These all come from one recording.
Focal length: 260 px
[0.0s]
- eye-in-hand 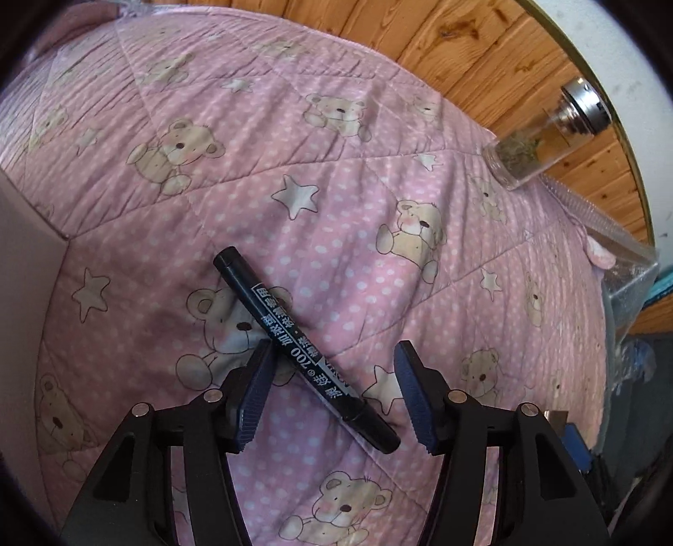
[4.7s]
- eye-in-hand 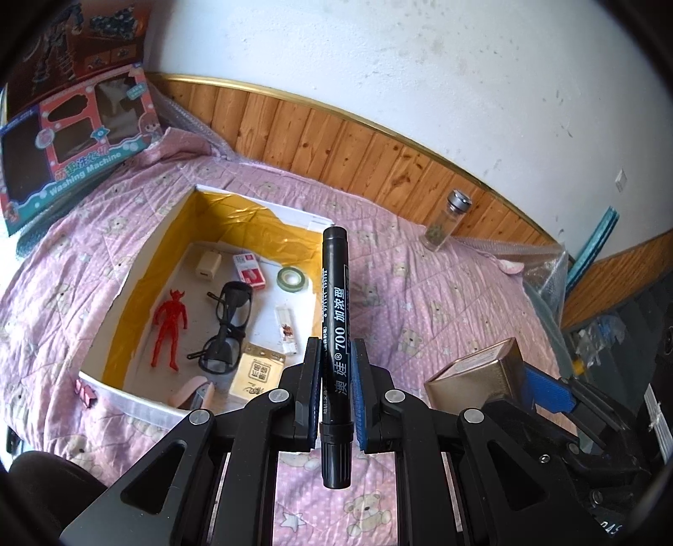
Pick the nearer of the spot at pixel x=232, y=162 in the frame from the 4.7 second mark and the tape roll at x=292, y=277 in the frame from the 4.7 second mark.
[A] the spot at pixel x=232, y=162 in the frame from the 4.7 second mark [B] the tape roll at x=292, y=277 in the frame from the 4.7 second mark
B
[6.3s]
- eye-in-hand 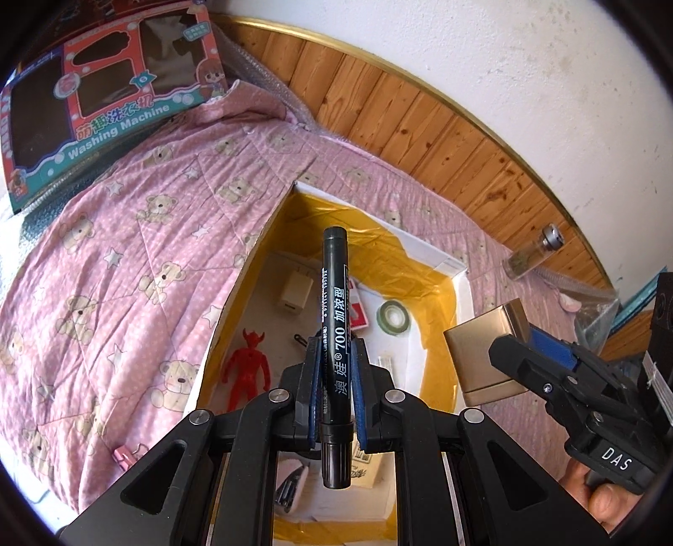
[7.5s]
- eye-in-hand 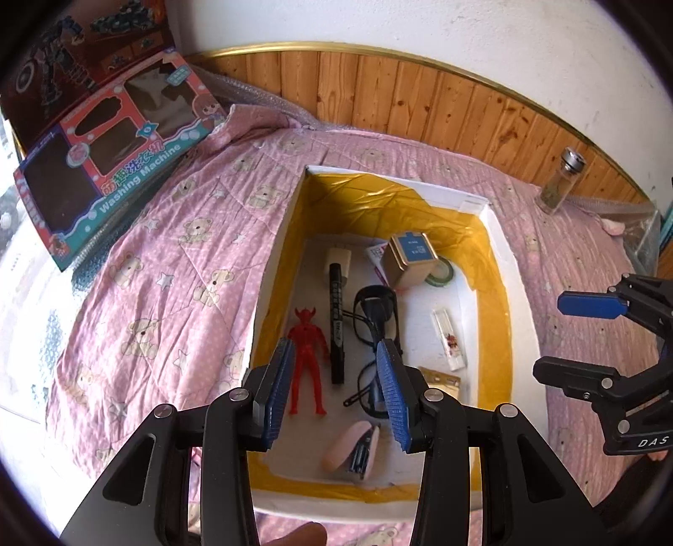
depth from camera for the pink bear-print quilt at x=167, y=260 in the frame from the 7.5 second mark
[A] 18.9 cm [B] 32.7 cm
B
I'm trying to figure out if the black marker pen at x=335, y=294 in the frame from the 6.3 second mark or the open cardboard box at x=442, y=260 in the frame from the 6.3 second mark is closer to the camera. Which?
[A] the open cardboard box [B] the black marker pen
B
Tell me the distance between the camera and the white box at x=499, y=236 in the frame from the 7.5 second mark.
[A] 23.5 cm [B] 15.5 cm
A
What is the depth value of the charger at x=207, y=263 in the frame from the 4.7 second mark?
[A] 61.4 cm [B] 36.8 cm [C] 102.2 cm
B
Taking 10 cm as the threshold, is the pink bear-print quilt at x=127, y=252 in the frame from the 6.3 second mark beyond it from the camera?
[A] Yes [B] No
A
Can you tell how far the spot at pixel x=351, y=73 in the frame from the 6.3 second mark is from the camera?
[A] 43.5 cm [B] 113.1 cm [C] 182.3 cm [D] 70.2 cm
A
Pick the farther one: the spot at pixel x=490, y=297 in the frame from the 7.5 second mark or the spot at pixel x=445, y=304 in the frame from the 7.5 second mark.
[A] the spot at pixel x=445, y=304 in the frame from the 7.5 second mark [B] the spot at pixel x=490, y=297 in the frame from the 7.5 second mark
A
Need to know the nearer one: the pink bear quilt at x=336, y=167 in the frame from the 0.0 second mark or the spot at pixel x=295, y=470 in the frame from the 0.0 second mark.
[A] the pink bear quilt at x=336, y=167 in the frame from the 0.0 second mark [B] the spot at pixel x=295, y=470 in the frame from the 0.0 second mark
B
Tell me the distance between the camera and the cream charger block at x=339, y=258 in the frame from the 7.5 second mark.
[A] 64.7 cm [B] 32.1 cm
B
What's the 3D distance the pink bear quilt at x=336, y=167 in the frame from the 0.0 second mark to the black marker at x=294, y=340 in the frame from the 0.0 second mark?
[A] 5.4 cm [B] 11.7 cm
B
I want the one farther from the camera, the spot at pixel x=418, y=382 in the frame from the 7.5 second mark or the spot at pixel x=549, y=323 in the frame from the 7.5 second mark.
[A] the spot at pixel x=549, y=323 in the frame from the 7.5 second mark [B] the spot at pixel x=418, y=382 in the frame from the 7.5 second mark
A
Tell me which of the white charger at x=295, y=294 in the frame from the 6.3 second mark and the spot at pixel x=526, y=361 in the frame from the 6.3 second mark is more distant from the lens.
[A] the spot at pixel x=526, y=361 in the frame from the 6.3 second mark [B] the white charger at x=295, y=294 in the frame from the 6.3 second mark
B
